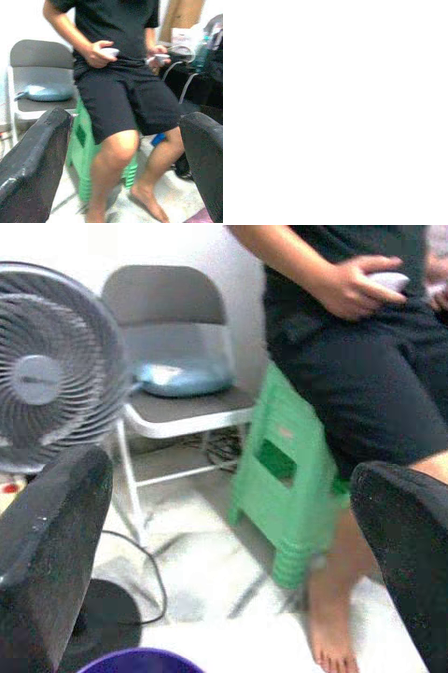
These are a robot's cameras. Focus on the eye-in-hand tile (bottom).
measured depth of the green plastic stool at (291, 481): 0.923 metres
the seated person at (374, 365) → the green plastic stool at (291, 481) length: 0.354 metres
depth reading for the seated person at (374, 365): 0.666 metres
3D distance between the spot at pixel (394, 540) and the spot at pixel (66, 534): 0.069 metres
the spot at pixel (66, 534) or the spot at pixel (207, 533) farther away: the spot at pixel (207, 533)
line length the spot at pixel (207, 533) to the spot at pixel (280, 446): 0.412 metres
